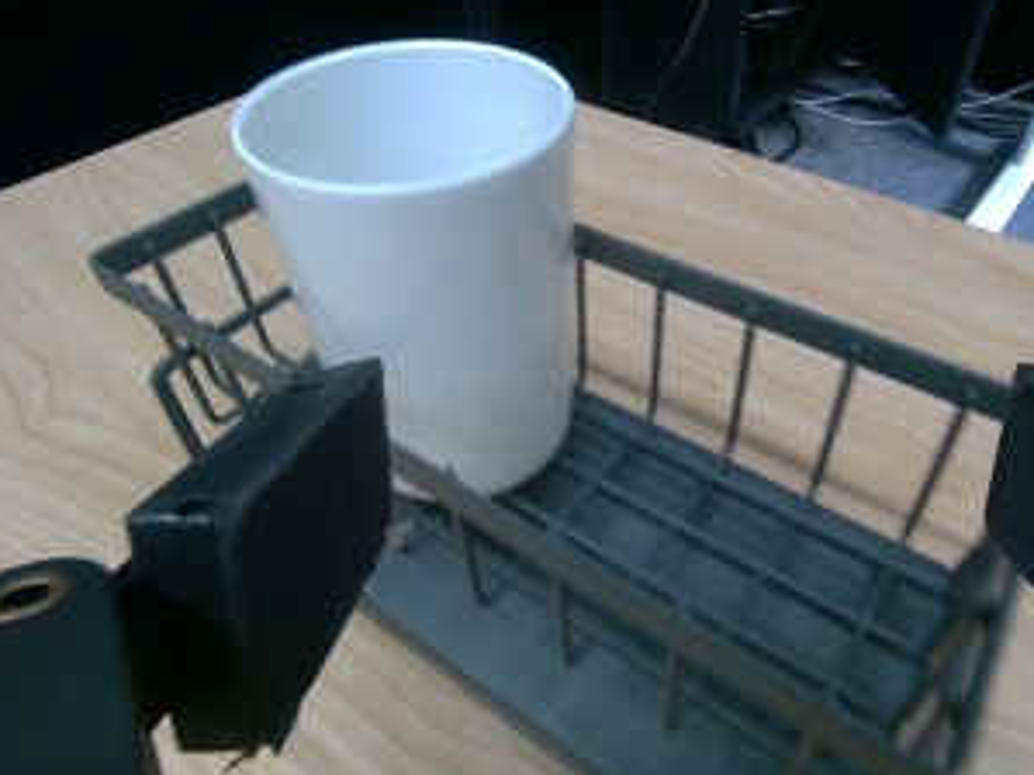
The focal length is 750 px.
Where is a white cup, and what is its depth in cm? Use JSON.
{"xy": [399, 136], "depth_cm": 19.9}
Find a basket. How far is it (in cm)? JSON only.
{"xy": [721, 603], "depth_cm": 20.3}
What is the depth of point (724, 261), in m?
0.381
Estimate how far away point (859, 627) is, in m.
0.196
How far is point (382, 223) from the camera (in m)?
0.143
